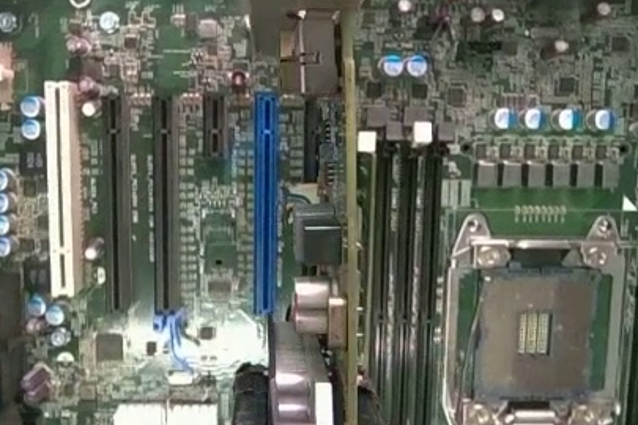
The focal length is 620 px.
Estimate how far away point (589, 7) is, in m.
0.25
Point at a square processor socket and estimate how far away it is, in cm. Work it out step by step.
Position in the image: (539, 314)
Endpoints: (533, 400), (541, 270)
Size in the image = √((541 − 533)² + (400 − 270)²) = 130 px
Physical size ≈ 5.8 cm
Distance from the camera = focal length × physical size / size in the image = 620 × 5.8 / 130 = 27.7 cm
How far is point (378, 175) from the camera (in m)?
0.25
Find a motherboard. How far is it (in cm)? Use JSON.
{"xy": [560, 145], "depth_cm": 25.6}
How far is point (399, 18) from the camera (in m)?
0.25
